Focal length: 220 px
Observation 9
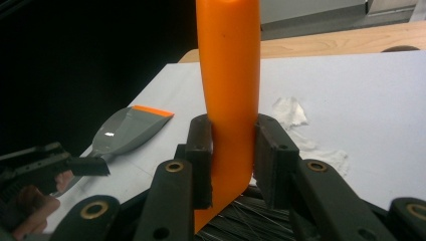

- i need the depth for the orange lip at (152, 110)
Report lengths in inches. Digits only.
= 20.0
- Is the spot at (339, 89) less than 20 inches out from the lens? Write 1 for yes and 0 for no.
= 1
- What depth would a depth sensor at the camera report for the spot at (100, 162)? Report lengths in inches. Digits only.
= 9.2
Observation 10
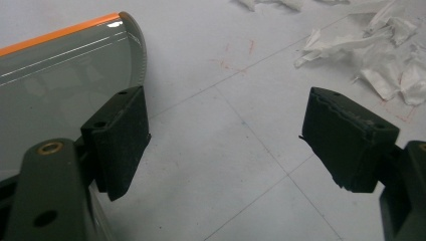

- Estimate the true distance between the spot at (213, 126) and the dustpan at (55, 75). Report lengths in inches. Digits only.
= 5.5
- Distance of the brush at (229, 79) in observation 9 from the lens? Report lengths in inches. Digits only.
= 3.4
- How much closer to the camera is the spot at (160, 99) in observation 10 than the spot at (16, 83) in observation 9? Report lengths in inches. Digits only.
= 22.1
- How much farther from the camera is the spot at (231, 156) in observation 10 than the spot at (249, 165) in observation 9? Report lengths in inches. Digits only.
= 2.2
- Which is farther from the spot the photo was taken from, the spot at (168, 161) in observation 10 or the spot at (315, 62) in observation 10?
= spot at (315, 62) in observation 10
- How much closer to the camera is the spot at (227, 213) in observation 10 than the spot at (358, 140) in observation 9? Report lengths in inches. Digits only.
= 3.7
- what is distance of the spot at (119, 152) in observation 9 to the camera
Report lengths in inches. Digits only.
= 16.9
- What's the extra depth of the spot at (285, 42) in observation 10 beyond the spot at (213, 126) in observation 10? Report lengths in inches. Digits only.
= 2.0
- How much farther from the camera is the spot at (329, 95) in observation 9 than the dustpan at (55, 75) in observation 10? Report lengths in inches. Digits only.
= 4.6
